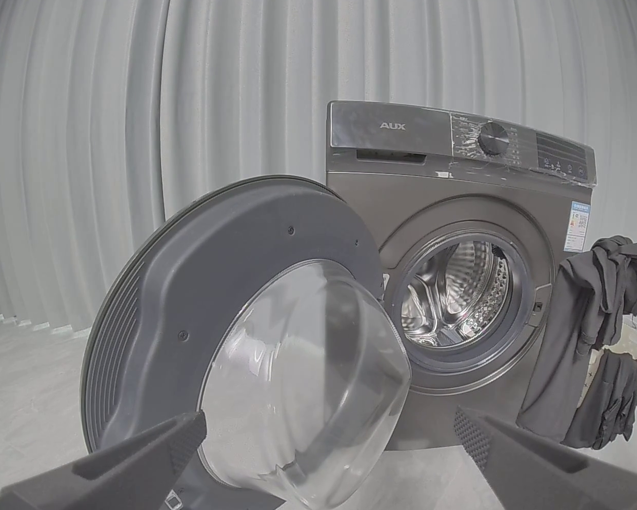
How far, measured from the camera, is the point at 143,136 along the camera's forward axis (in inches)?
34.94

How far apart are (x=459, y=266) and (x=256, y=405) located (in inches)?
20.11

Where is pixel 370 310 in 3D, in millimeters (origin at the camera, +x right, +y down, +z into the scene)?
(63, 68, 316)

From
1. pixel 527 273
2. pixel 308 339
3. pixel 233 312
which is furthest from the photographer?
pixel 527 273

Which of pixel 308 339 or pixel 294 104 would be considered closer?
pixel 308 339

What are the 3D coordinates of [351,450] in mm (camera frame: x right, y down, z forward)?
(36, 217, 249)

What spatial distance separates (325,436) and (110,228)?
1236 millimetres

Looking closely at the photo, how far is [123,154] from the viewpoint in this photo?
0.907 metres

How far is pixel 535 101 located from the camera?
87.8 centimetres

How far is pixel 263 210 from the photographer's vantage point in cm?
21.4

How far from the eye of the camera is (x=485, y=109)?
924mm

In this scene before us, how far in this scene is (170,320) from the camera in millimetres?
162

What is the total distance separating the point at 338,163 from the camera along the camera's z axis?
17.62 inches

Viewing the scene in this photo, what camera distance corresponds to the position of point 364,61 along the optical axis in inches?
32.88

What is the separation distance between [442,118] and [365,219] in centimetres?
23.1

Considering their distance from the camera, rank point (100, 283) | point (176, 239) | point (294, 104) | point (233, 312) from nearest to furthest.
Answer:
point (176, 239) < point (233, 312) < point (294, 104) < point (100, 283)

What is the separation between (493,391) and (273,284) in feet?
2.171

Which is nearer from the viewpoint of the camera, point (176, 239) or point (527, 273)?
point (176, 239)

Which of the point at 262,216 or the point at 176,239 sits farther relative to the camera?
the point at 262,216

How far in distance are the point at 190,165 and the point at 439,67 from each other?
3.354ft

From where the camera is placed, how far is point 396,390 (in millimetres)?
322

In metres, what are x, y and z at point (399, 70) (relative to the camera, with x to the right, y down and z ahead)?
(0.301, -0.712, 0.883)

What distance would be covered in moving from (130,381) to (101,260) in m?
1.262
